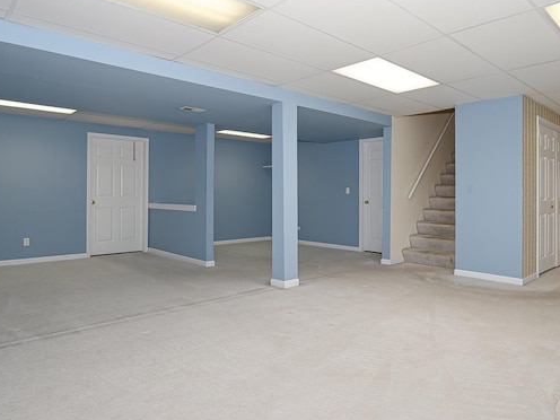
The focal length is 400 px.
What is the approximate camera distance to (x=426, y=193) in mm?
6978

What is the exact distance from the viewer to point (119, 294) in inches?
181

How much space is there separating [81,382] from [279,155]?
3.07 meters

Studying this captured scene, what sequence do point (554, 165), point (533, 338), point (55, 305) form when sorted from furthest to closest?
1. point (554, 165)
2. point (55, 305)
3. point (533, 338)

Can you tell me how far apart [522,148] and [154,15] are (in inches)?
169

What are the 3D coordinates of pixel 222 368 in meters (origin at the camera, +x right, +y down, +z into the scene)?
(-0.36, 1.01, 2.56)

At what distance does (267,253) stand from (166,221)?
6.31 ft

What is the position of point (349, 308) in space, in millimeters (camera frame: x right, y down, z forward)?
(674, 954, 3778)

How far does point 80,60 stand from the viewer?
3.32 metres

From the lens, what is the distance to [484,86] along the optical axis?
4.33m

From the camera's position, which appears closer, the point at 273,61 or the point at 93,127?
the point at 273,61

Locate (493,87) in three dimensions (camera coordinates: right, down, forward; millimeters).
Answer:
(2444, -1398, 4358)

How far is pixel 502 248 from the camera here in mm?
4814

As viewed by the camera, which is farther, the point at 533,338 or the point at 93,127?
the point at 93,127

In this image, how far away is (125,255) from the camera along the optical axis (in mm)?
7451

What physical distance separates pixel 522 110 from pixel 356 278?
2933 millimetres

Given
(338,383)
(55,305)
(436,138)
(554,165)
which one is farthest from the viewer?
(436,138)

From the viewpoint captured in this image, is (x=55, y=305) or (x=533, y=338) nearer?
(x=533, y=338)

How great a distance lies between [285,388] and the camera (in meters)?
2.26

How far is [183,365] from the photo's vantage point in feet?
8.62

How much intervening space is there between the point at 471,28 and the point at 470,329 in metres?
2.34

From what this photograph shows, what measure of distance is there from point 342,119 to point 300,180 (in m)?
3.50

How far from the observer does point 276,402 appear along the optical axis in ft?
6.94
